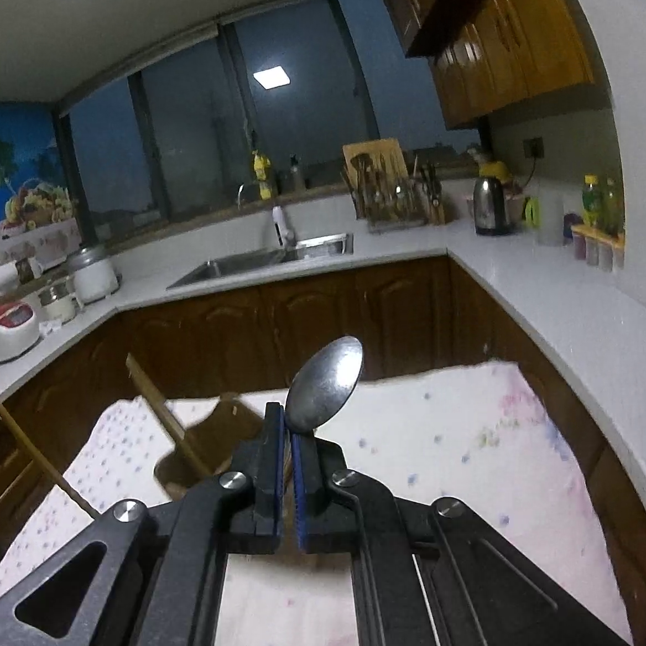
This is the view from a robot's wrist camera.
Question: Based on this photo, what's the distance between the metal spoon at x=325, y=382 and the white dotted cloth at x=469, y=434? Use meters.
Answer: 0.400 meters

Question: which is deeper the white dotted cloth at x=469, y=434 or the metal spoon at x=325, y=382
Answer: the white dotted cloth

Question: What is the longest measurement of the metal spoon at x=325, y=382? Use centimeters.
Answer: 3.5 centimeters

